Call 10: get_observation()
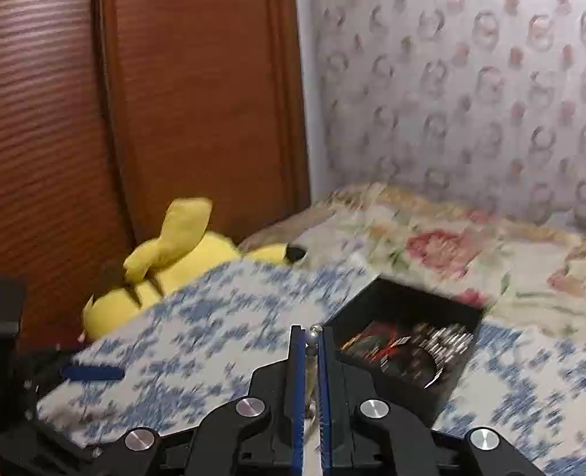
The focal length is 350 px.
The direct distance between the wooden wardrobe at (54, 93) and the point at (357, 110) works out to 185.4 centimeters.
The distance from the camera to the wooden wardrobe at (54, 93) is 67.7 centimeters.
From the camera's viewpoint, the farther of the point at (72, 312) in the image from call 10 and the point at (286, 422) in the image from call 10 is the point at (72, 312) in the image from call 10.
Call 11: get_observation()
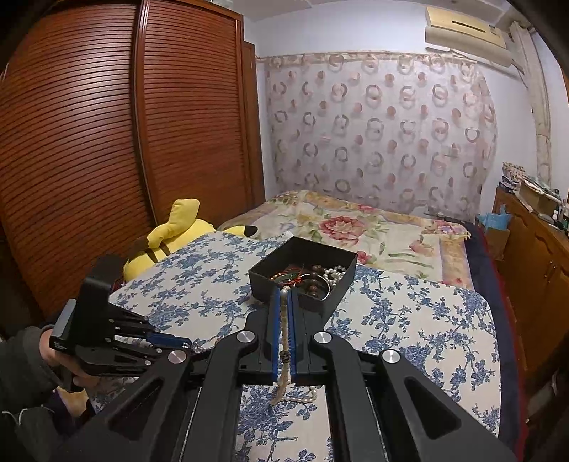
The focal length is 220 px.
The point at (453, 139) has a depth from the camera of 132.5 centimeters.
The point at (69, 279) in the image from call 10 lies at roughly 80.9 centimeters from the camera.
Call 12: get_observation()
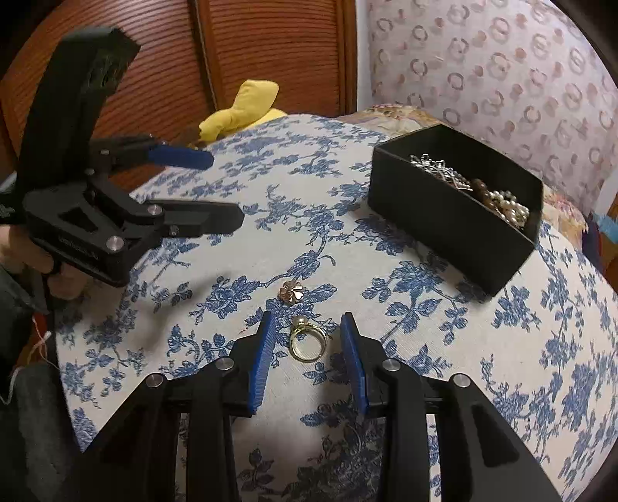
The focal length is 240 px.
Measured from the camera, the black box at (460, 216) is 12.4 centimeters away.
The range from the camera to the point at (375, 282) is 15.0 centimeters.
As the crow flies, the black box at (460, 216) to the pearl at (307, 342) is 12.0 centimeters.
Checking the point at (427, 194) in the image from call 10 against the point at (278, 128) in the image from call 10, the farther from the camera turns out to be the point at (427, 194) in the image from call 10.
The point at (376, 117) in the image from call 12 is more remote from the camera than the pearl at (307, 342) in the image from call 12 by 85.7 centimeters.
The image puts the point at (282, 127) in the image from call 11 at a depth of 210.4 centimeters.
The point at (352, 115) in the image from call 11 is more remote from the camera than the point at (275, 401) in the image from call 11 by 153.4 centimeters.
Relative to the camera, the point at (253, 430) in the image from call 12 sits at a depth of 9.8 centimeters.
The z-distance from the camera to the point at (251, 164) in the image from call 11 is 143.3 centimeters.
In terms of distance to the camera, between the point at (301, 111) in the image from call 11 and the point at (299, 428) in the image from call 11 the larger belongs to the point at (301, 111) in the image from call 11.
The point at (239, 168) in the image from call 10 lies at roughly 123.2 centimeters from the camera.
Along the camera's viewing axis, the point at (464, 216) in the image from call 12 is 12.1 centimeters out.
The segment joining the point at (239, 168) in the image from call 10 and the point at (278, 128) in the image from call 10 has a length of 26.6 centimeters.
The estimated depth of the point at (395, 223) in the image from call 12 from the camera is 17.8 centimeters.
